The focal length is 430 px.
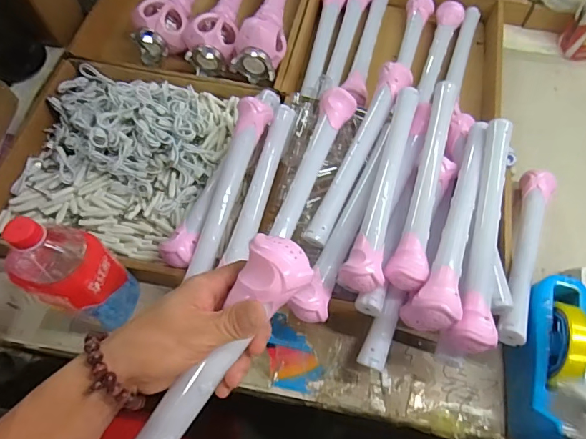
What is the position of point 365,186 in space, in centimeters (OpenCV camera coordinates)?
(10.1, -4.5, 58.4)

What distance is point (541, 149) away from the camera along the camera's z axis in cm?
72.8

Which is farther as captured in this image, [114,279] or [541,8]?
[541,8]

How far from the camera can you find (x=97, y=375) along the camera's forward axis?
0.29 meters

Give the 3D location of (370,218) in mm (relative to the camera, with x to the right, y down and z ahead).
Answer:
(99, -2, 538)

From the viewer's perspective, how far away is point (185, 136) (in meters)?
0.70

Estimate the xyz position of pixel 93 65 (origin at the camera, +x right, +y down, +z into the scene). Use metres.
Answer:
(-0.340, -0.265, 0.768)

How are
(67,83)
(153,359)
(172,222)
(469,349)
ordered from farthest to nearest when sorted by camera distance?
(67,83), (172,222), (469,349), (153,359)

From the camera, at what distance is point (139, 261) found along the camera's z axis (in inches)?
24.63

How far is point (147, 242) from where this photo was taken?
0.64 m

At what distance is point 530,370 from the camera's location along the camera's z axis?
502 mm

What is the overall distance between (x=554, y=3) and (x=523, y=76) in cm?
14.6

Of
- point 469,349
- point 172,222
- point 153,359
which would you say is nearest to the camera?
point 153,359

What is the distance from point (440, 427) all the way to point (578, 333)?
204 mm

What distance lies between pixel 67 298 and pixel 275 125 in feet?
1.16

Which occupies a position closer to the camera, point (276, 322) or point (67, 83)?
point (276, 322)

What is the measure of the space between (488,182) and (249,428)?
39.19 inches

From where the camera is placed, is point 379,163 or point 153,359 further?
point 379,163

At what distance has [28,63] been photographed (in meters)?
0.81

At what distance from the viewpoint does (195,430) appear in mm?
1011

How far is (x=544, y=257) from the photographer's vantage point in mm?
631

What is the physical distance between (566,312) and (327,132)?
38.3cm

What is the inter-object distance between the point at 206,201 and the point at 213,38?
31.9cm
